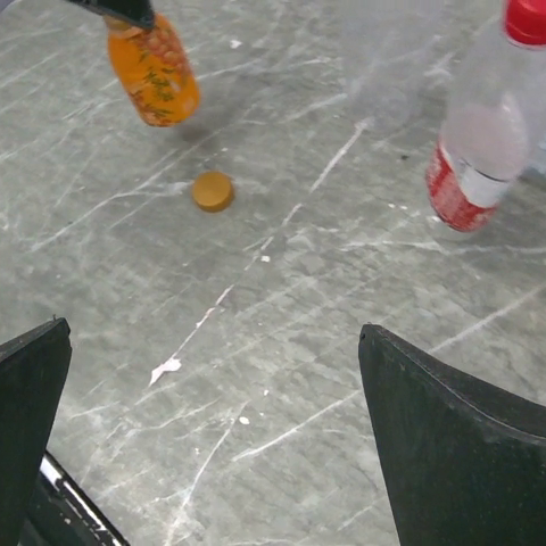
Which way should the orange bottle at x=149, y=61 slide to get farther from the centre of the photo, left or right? left
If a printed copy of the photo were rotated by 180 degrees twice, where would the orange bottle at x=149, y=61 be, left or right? left
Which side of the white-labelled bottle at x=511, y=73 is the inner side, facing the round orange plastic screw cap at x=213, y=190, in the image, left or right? left
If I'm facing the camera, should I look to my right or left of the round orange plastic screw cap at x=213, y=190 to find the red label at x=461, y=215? left
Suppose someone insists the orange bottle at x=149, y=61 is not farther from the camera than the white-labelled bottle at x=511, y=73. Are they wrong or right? wrong
